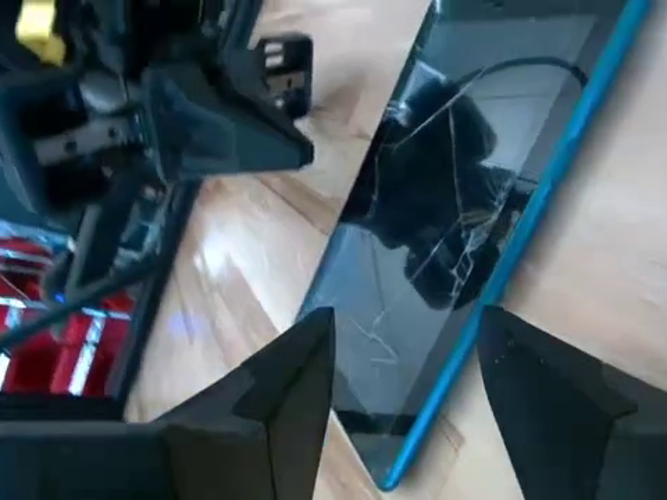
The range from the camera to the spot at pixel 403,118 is 211 millimeters.
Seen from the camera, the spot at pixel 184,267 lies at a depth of 487 millimeters.
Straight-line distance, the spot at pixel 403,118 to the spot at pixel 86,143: 150 millimeters.
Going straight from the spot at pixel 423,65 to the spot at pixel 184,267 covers 359 millimeters.
